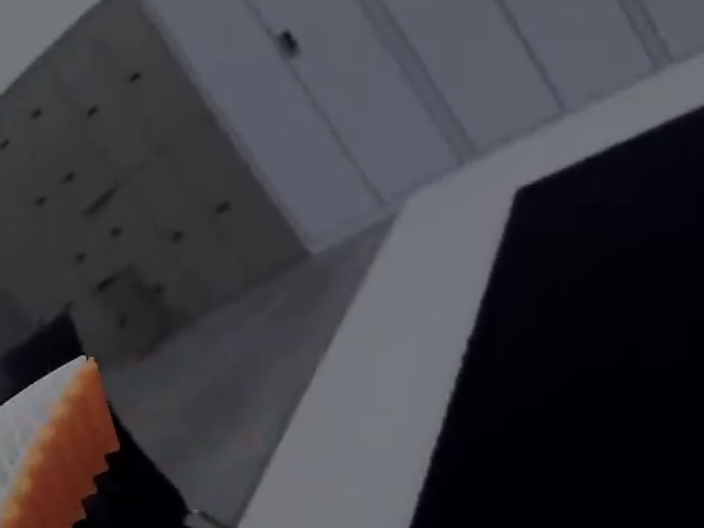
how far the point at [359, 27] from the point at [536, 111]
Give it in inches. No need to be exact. Estimated: 34 in.
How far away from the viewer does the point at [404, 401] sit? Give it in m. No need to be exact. Estimated at 0.64 m.
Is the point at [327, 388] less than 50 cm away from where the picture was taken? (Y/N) N.
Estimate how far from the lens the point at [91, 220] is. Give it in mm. The point at [91, 220] sits about 4669 mm away.
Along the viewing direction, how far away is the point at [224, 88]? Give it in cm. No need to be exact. I'd say 397 cm.
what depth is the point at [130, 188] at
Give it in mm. The camera is 4471 mm from the point at [130, 188].
